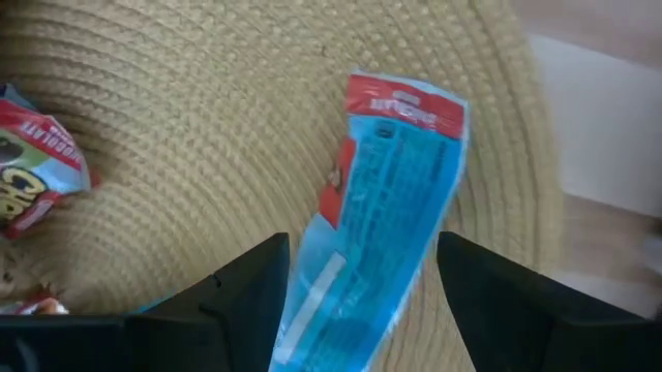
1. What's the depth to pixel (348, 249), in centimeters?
10.4
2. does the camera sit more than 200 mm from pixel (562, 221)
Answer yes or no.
no
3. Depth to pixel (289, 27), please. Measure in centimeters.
9.8
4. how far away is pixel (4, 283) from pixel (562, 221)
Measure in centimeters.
18.6
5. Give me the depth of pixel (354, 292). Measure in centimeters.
10.7
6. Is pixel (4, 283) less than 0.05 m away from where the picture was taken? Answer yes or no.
no
